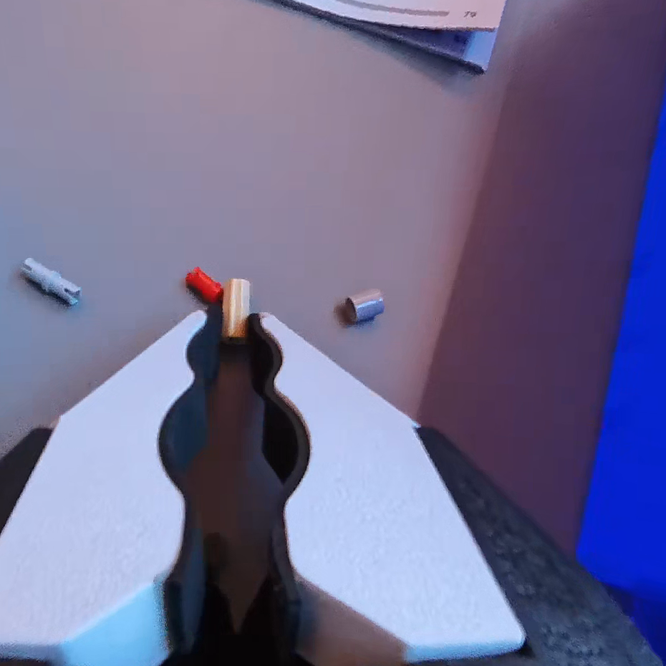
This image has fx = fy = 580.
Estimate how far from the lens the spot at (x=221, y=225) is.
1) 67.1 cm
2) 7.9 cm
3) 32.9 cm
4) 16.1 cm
4
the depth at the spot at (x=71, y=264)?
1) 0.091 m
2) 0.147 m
2
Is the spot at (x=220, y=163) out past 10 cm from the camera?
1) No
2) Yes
2
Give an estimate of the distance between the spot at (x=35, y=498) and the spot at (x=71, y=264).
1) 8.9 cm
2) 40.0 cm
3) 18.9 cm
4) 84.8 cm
1
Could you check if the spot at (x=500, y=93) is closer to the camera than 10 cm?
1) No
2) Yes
1
